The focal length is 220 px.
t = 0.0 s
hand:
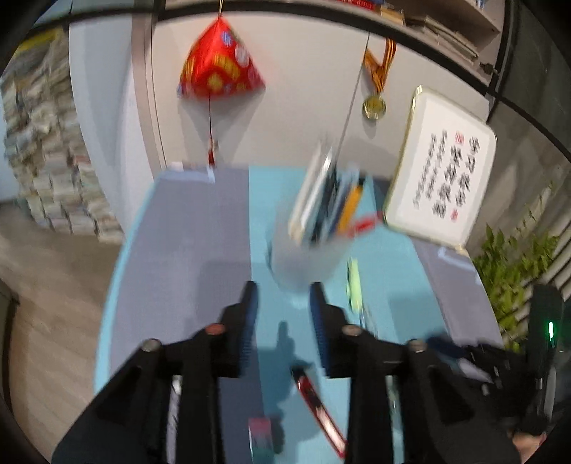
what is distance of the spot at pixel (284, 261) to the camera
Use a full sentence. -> Measured from the camera, the spot at pixel (284, 261) is 203 mm away.
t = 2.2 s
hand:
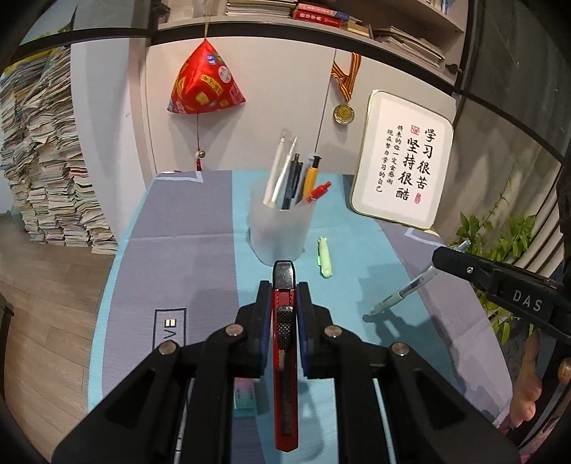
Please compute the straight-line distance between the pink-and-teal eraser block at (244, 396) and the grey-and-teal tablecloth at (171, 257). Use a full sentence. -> The distance of the pink-and-teal eraser block at (244, 396) from the grey-and-teal tablecloth at (171, 257) is about 195 mm.
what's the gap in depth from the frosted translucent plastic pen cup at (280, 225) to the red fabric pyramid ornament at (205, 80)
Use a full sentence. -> The red fabric pyramid ornament at (205, 80) is more remote from the camera than the frosted translucent plastic pen cup at (280, 225) by 118 mm.
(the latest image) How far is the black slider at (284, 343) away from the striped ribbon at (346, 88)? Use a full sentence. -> The Euclidean distance from the black slider at (284, 343) to the striped ribbon at (346, 88) measures 632 mm.
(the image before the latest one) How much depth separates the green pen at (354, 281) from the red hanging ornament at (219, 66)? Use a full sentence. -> Seen from the camera, the red hanging ornament at (219, 66) lies further off than the green pen at (354, 281) by about 41 mm.
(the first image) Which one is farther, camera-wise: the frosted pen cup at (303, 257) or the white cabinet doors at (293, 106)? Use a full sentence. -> Comparing the white cabinet doors at (293, 106) and the frosted pen cup at (303, 257), the more distant object is the white cabinet doors.
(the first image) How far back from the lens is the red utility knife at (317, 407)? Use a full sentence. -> The distance from the camera to the red utility knife at (317, 407) is 156 mm.
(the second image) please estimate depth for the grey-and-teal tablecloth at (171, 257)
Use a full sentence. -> The grey-and-teal tablecloth at (171, 257) is at a depth of 263 mm.
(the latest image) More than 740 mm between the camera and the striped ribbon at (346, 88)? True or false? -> False.
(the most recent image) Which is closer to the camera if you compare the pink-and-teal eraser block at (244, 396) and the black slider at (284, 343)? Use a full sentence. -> From the camera's viewpoint, the closer of the pink-and-teal eraser block at (244, 396) and the black slider at (284, 343) is the black slider.
